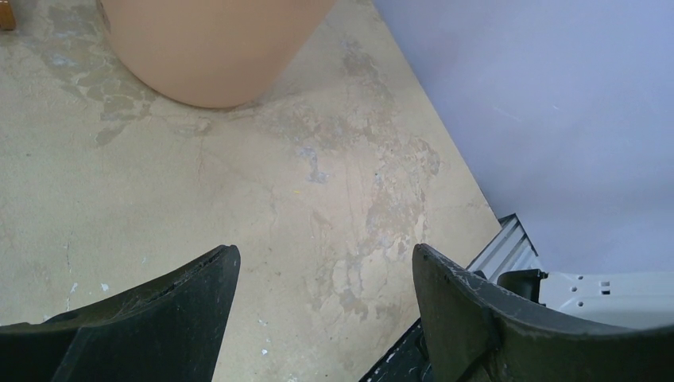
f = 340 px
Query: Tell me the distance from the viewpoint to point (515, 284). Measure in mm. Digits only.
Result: 431
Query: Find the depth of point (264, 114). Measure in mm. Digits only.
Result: 463
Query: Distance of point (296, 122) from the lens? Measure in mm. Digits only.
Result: 489
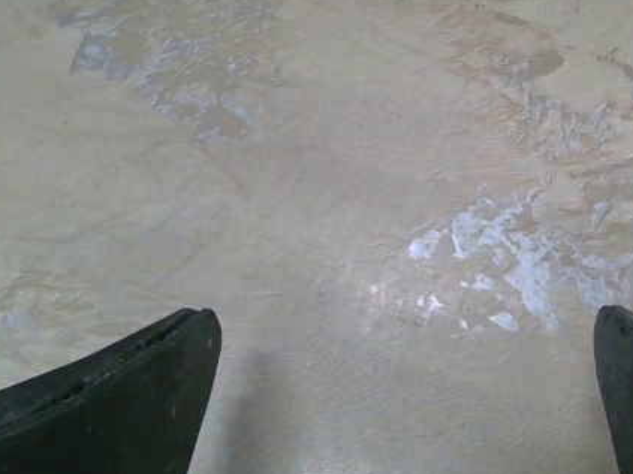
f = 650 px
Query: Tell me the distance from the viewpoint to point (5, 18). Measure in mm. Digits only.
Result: 252
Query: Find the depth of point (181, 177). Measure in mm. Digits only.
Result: 213
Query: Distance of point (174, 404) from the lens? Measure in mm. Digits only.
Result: 131
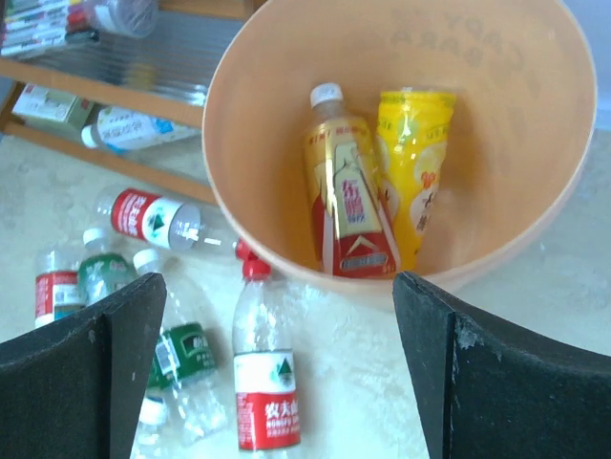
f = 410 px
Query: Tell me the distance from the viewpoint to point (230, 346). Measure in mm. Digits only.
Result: 482
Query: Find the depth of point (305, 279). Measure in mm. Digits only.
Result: 243
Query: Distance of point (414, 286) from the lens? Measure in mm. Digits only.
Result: 129
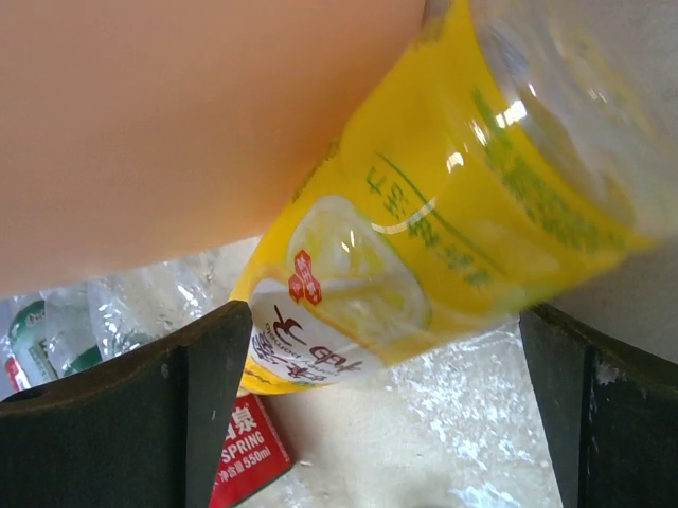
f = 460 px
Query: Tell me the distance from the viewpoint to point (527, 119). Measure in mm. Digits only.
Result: 77
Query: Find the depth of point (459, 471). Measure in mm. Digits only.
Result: 179
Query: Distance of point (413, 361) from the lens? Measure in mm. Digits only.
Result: 187
